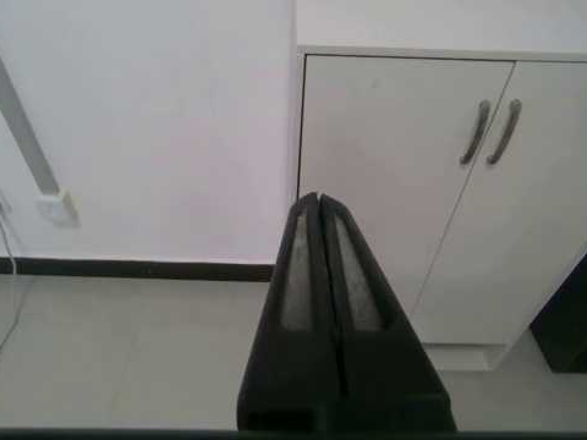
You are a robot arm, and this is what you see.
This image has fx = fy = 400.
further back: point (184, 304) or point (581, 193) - point (184, 304)
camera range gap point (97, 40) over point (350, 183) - 0.133 metres
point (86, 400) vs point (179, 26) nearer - point (179, 26)
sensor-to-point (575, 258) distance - 0.675 metres
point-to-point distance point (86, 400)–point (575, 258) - 1.010 metres
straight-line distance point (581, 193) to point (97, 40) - 0.809 metres
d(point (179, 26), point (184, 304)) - 0.673 metres
